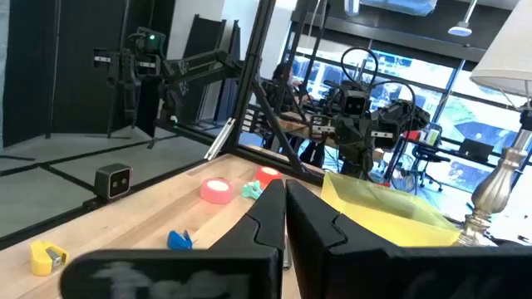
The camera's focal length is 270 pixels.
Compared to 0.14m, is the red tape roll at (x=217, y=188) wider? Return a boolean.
false
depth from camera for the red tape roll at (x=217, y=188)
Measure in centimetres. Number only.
52.8
